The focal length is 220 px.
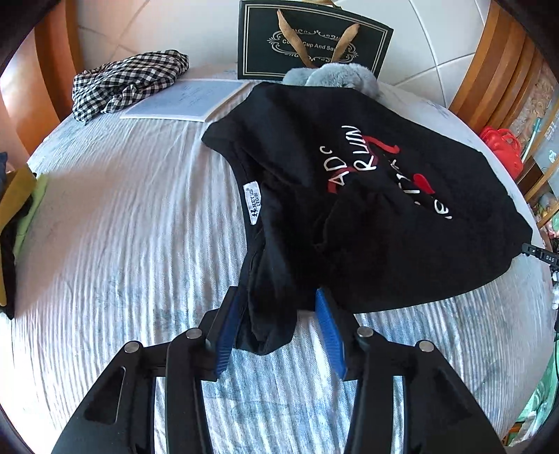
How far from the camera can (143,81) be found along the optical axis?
0.890ft

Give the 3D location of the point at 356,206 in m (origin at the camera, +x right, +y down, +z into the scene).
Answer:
(0.064, -0.024, 0.165)

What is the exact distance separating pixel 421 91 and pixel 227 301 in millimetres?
1045

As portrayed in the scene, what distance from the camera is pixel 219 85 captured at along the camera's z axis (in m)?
0.306

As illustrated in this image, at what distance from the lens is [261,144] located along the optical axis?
207mm

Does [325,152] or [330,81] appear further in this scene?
[330,81]

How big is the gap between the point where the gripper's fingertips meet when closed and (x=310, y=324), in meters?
0.035

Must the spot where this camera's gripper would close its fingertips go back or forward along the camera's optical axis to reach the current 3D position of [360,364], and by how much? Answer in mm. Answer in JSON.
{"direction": "back", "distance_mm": 67}

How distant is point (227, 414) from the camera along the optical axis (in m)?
0.101

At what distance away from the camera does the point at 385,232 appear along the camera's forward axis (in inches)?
6.44

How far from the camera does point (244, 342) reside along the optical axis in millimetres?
120

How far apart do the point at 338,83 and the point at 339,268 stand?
270 millimetres

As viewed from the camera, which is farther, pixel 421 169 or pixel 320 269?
pixel 421 169

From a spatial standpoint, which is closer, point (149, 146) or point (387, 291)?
point (387, 291)

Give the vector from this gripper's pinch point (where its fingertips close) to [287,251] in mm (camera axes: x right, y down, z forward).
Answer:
(6, -25, 2)

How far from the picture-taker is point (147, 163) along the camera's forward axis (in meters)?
0.198

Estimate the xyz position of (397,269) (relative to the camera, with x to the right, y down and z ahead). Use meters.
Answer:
(0.097, 0.026, 0.153)

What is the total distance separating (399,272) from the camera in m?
0.152

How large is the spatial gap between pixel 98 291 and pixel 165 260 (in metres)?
0.070

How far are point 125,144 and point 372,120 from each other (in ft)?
1.116

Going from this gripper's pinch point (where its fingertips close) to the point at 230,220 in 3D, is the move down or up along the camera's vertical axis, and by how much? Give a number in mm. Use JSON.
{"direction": "up", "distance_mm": 48}

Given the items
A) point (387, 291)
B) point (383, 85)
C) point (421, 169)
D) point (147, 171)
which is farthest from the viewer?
point (383, 85)

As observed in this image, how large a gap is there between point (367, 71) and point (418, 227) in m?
0.273

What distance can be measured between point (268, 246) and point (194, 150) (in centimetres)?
15.3

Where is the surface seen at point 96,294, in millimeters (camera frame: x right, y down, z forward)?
(-150, 48, 127)

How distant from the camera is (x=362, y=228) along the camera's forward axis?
15.9cm

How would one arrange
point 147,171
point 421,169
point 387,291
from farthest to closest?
point 421,169 → point 147,171 → point 387,291
